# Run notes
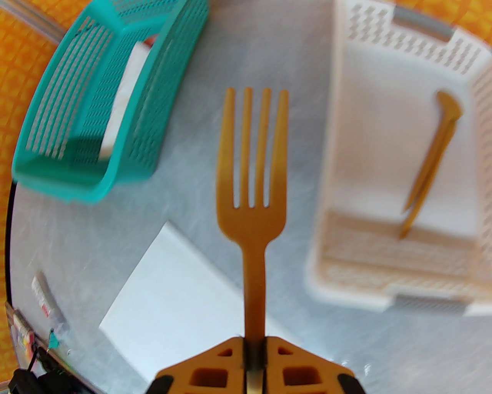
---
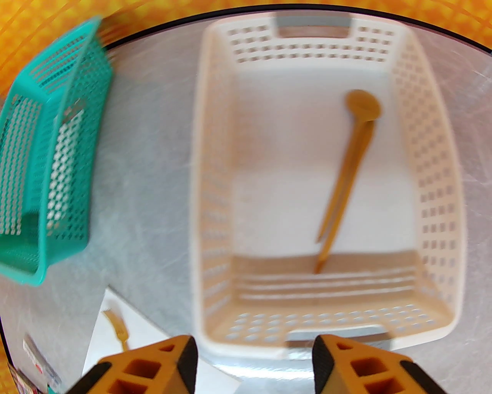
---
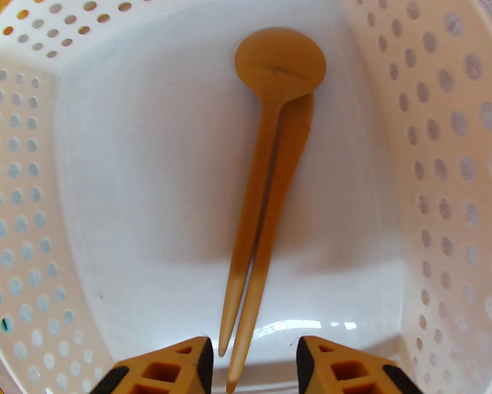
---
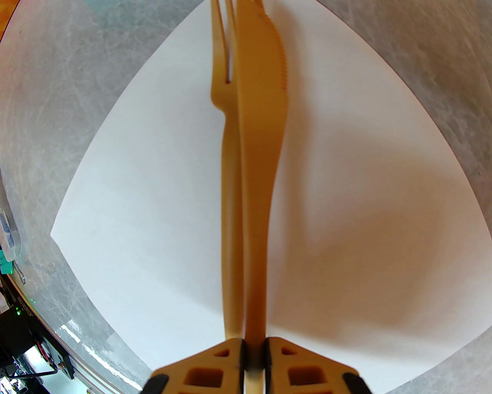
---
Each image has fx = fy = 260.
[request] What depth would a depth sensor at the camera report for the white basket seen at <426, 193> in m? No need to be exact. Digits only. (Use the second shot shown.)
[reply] 0.20
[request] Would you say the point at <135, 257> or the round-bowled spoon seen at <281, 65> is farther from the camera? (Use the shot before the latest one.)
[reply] point at <135, 257>
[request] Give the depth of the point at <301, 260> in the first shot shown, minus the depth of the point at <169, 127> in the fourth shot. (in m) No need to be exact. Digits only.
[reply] 0.15
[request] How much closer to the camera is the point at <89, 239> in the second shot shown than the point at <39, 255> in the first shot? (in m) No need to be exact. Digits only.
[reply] 0.05
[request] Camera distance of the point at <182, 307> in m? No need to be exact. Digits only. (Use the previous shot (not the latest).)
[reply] 0.13
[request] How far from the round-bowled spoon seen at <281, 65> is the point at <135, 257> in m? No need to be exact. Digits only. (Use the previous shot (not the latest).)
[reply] 0.12
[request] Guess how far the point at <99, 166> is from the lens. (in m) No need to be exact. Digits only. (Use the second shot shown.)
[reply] 0.30
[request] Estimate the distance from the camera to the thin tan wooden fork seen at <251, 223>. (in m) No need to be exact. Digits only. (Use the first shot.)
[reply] 0.09
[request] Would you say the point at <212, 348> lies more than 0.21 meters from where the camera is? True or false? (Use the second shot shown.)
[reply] false
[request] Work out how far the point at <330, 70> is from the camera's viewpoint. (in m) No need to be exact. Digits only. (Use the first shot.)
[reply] 0.26
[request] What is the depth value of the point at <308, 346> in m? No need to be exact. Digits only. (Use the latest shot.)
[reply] 0.10
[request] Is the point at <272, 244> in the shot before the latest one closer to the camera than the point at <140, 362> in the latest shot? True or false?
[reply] true
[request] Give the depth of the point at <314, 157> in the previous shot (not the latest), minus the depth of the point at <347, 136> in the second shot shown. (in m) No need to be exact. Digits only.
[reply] -0.13
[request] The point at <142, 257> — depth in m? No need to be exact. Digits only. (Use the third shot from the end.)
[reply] 0.28
